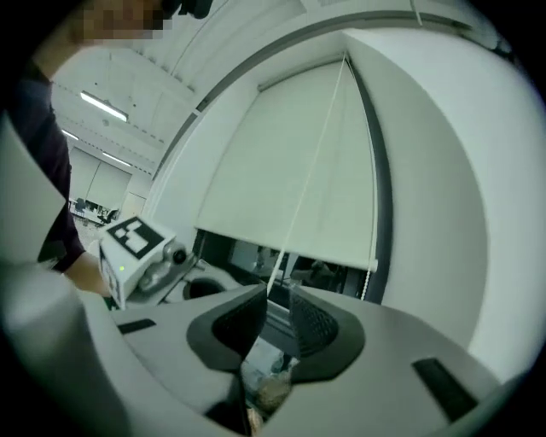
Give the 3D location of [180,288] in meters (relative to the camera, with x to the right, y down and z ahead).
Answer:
(-0.100, 0.073, 0.108)

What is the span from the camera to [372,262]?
219 millimetres

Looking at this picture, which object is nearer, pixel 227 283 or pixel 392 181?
pixel 227 283

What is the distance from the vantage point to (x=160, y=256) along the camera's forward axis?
106mm

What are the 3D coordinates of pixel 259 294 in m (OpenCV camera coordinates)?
(-0.012, 0.060, 0.094)

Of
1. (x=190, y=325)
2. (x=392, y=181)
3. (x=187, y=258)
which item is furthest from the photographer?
(x=392, y=181)

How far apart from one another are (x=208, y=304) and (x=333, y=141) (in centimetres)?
45.0

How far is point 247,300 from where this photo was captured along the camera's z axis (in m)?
0.08

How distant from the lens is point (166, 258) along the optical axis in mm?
110

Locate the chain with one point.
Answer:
(311,166)

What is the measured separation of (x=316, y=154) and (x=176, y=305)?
0.42 meters

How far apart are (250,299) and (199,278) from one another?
0.09m

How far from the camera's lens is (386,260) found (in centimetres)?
20.5

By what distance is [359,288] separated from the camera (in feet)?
0.80

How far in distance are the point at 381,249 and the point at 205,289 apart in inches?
12.50

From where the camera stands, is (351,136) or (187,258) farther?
(351,136)

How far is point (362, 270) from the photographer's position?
254 mm

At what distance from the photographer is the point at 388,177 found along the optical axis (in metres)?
0.24
